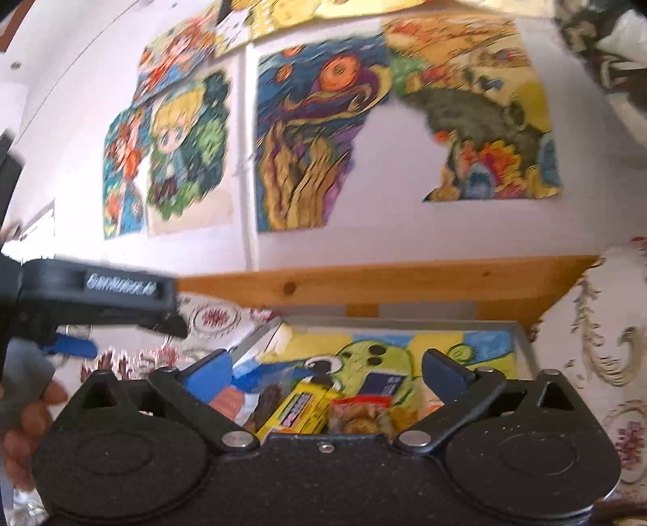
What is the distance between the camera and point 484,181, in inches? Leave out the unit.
16.1
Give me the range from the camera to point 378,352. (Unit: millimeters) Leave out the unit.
387
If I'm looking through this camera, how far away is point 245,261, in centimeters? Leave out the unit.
55.6
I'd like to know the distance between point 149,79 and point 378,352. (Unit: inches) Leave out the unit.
34.5
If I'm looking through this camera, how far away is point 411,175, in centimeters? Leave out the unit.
44.4
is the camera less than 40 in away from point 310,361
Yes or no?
Yes
